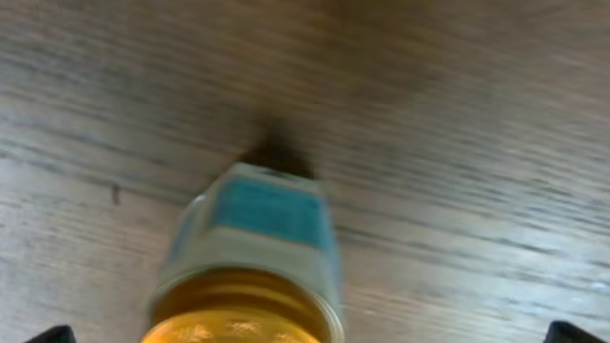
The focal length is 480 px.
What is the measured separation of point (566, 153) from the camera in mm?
122

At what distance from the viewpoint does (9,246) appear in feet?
0.472

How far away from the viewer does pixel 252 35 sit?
0.111m

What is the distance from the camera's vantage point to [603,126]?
11.9cm

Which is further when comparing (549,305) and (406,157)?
(549,305)

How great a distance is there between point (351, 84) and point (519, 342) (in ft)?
0.352

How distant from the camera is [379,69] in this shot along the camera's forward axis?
0.114 meters

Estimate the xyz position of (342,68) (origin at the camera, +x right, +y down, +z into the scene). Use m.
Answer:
(0.009, -0.025, 0.114)

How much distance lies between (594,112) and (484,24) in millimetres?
38

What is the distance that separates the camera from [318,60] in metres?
0.113

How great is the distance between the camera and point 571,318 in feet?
0.495

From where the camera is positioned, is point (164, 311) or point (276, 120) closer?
point (164, 311)

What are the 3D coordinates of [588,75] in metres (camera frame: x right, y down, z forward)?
(0.068, -0.023, 0.112)

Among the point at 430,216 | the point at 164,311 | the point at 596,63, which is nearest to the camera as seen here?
the point at 164,311

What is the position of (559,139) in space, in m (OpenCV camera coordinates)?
(0.065, -0.008, 0.121)

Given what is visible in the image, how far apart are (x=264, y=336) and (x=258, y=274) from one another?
1.1 cm

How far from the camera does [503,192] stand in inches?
5.07

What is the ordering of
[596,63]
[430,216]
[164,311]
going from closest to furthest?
[164,311] → [596,63] → [430,216]

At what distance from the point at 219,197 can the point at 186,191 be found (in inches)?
1.01

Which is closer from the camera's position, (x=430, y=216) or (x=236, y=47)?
(x=236, y=47)

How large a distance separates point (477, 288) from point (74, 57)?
129mm

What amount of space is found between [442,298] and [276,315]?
0.266 ft

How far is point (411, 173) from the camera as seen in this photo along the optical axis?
127 millimetres
